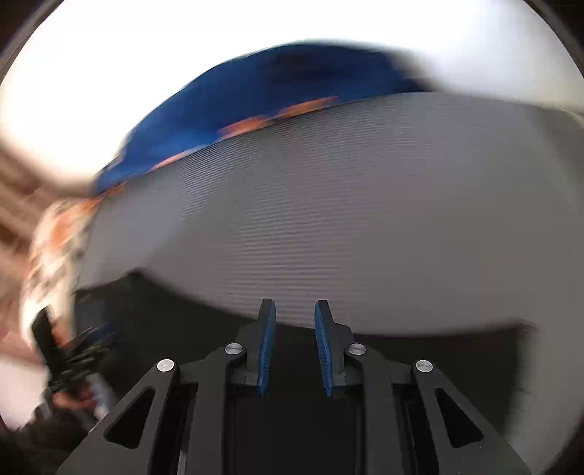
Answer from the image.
Question: Which one is more in the foreground, the surface at (x=204, y=178) or the surface at (x=225, y=278)?
Answer: surface at (x=225, y=278)

Question: Which one is more in the foreground, the surface at (x=146, y=192) or the surface at (x=457, y=305)?
Answer: surface at (x=457, y=305)

Question: Which one is more in the foreground, the surface at (x=444, y=141) or the surface at (x=154, y=125)?
Answer: surface at (x=444, y=141)

